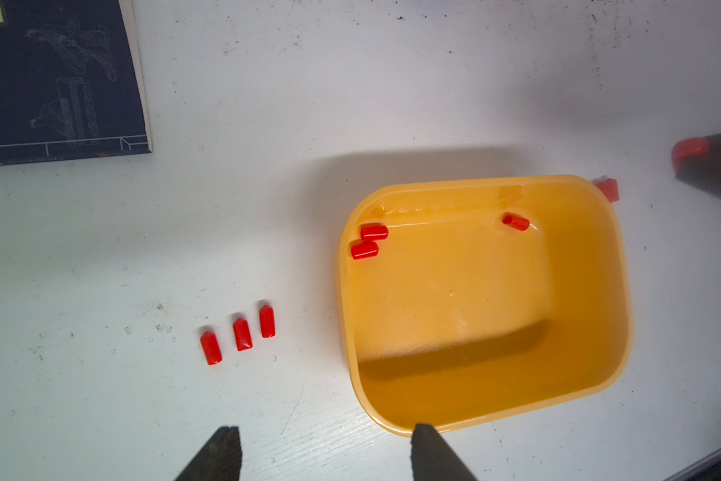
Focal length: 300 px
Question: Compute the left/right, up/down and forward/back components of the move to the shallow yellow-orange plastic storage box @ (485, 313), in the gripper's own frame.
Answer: 152 millimeters right; 82 millimeters down; 181 millimeters forward

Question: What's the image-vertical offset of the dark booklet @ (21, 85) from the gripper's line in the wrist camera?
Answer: 99 millimeters up

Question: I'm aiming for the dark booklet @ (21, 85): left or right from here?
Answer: left

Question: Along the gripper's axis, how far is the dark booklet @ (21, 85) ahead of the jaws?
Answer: 183 millimeters

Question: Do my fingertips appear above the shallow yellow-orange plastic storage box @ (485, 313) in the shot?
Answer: no

